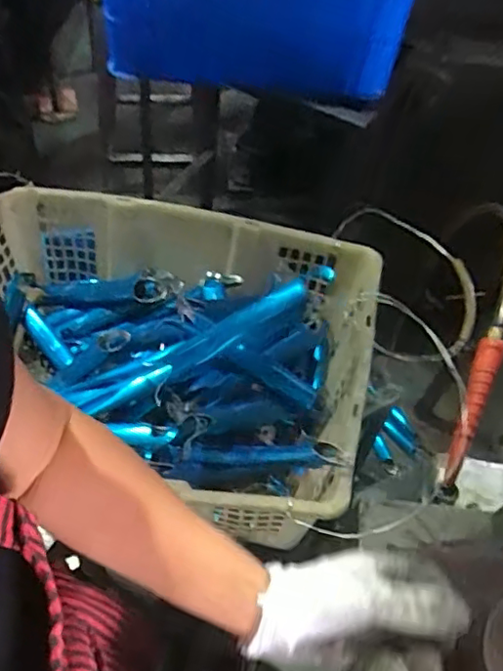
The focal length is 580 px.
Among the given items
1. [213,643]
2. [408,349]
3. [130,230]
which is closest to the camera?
[130,230]

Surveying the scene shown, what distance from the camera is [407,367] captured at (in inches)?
57.53

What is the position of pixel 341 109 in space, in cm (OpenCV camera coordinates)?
(14.7, -37.4, 115.0)

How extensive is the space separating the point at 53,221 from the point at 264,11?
0.553m

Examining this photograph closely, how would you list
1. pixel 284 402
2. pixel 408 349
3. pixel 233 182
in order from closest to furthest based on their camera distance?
pixel 284 402, pixel 408 349, pixel 233 182

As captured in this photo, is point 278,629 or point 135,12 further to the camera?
point 135,12

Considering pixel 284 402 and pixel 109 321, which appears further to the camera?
pixel 109 321

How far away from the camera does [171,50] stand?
1.121 m

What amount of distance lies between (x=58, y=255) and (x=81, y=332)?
0.109 m

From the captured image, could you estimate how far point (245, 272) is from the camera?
0.763 m

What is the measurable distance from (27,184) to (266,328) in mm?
355

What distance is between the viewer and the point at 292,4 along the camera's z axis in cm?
107.8

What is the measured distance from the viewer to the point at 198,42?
1102 millimetres

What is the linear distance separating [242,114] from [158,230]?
4.042 feet

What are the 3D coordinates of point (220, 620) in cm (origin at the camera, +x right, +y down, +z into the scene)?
(-1.9, 17.9, 33.7)

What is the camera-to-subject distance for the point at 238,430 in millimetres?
656

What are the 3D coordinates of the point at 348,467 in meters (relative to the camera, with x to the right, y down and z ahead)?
(0.086, 0.122, 0.523)

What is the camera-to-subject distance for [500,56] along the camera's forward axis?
1365 mm

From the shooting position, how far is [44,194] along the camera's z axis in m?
0.741

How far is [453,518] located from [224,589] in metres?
0.302

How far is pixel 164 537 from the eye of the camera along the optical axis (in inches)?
13.77

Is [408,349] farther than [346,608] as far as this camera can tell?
Yes

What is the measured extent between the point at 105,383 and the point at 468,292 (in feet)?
1.434
